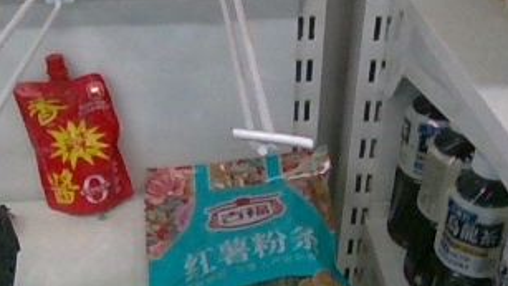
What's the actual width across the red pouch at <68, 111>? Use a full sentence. A gripper closing on the red pouch at <68, 111> needs an opening of about 9.0 centimeters.
